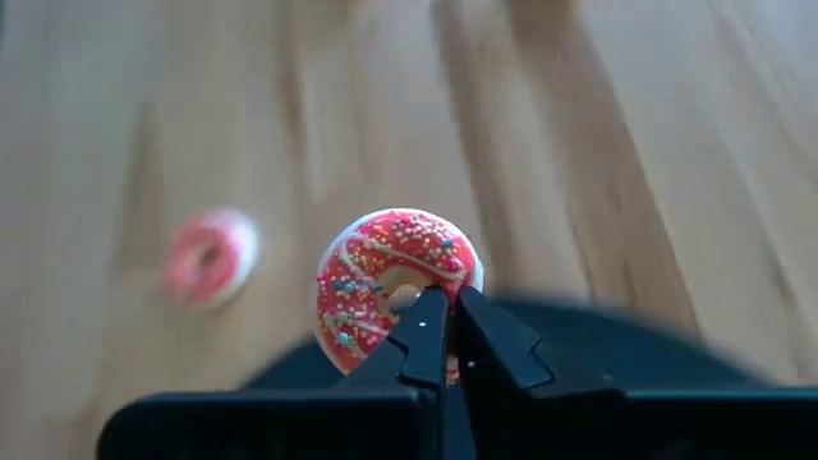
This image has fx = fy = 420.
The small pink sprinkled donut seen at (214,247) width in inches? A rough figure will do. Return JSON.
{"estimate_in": 2}
